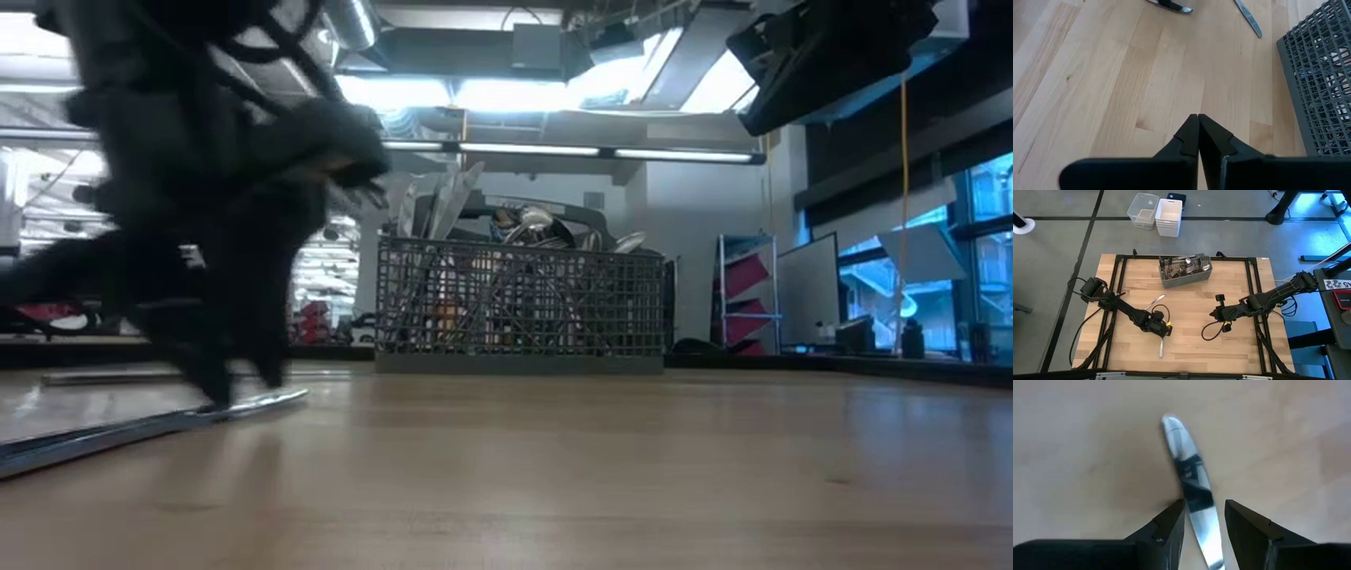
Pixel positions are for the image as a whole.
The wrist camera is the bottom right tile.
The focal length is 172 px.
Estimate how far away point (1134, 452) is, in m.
0.098
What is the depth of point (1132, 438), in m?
0.096
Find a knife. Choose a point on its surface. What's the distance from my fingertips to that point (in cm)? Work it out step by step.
Where the fingertips would meet: pixel (1199, 506), depth ~ 11.0 cm
Knife: pixel (1197, 494), depth ~ 11.2 cm
Forward = object depth - fingertip depth = 11.2 - 11.0 = 0.2 cm
Right of the fingertips ~ -0.1 cm
Down from the fingertips ~ -0.8 cm
Distance = sqrt(forward**2 + right**2 + down**2) = sqrt(0.2**2 + (-0.1)**2 + (-0.8)**2) = 0.8 cm
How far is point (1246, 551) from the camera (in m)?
0.071
